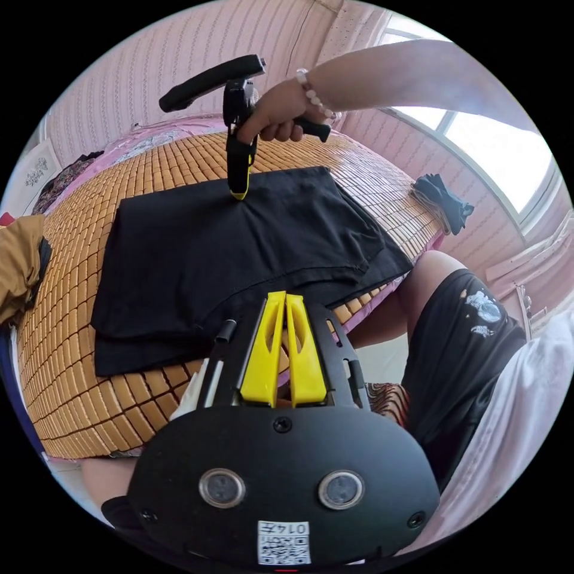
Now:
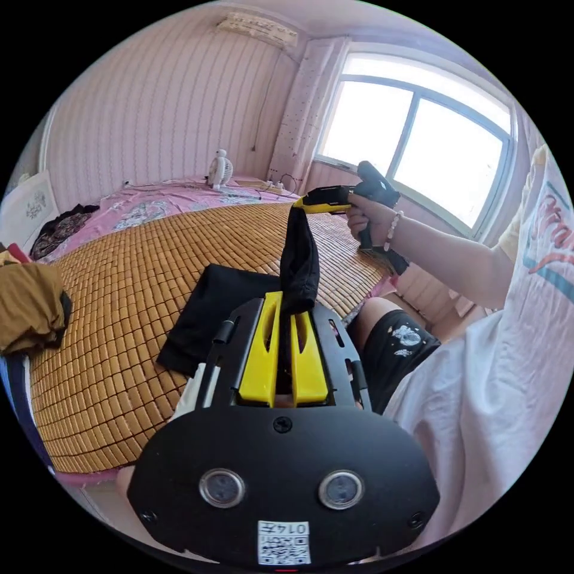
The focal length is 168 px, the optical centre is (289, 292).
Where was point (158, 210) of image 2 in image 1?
[166, 138]
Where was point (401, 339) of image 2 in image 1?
[479, 310]
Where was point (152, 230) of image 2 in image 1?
[154, 154]
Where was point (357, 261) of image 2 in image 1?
[410, 205]
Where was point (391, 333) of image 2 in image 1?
[465, 299]
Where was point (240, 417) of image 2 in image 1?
on the gripper
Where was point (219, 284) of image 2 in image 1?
[227, 197]
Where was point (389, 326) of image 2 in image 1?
[462, 288]
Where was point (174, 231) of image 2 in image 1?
[180, 150]
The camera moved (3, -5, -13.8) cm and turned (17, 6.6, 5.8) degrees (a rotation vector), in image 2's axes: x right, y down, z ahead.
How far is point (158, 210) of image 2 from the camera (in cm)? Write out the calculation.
Match in image 1: (166, 138)
Lens distortion: too large to triangulate
Depth ≈ 66.5 cm
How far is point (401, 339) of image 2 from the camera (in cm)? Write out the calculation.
Match in image 1: (479, 310)
Lens distortion: too large to triangulate
Depth ≈ 30.2 cm
